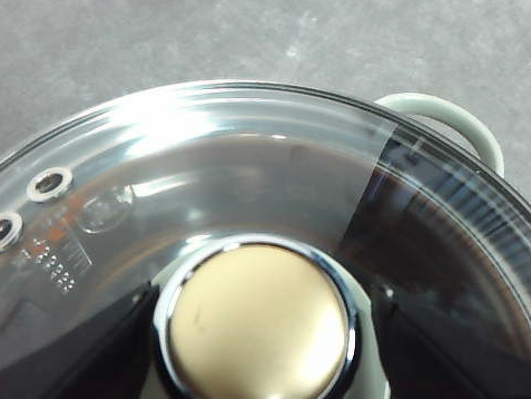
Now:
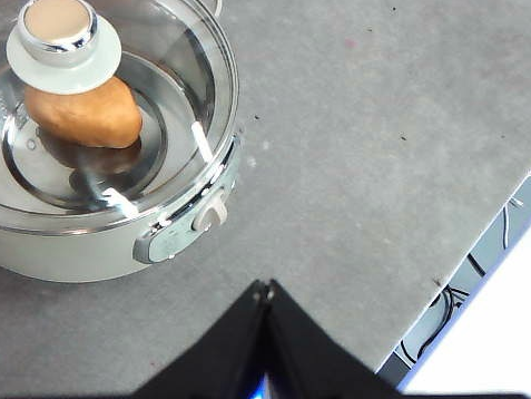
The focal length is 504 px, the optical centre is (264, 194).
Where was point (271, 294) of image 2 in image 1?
on the gripper
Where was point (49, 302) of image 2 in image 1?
out of view
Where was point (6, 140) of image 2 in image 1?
out of view
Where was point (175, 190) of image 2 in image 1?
out of view
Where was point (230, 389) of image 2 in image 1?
on the gripper
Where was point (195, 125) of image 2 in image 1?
hidden
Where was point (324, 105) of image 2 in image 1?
out of view
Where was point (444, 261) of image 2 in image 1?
out of view
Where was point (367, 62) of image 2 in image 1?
out of view
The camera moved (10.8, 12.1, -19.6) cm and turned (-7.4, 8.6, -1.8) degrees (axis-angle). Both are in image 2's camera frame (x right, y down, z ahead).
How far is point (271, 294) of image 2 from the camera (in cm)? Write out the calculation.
In image 1: it moves with the camera, so can't triangulate
Depth ≈ 11.9 cm
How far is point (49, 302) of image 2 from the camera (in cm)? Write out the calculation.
In image 1: out of view, so can't triangulate
Depth ≈ 43.1 cm
